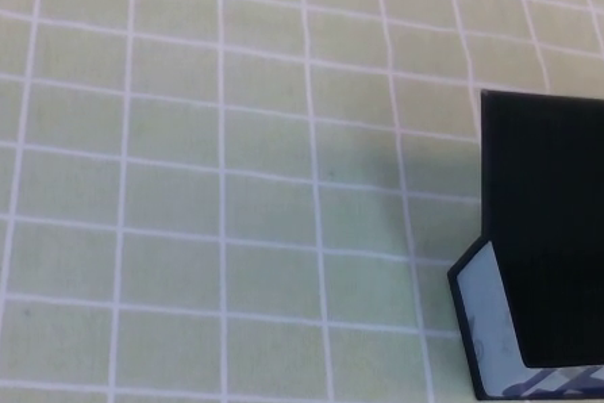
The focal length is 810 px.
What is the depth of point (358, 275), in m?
0.388
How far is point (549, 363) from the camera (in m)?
0.346
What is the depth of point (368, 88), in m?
0.444
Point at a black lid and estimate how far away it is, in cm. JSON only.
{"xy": [576, 169], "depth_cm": 37.3}
